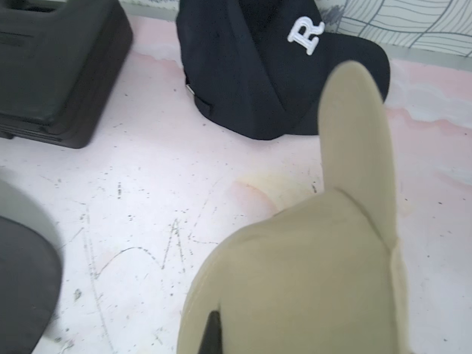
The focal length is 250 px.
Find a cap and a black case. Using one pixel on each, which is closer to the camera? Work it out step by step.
Cap: pixel (237, 41), depth ≈ 24.8 cm
Black case: pixel (16, 71), depth ≈ 29.3 cm
Compare the depths: 24.8 < 29.3
Closer to the camera: cap
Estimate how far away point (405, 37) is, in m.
0.34
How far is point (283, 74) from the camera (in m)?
0.29
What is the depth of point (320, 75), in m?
0.30
